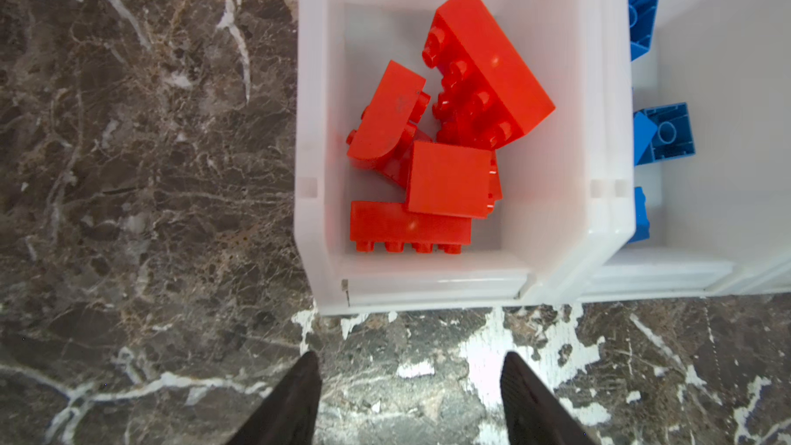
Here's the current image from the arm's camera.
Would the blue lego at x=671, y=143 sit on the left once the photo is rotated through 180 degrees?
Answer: Yes
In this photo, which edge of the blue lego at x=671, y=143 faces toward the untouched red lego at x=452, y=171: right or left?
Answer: Left
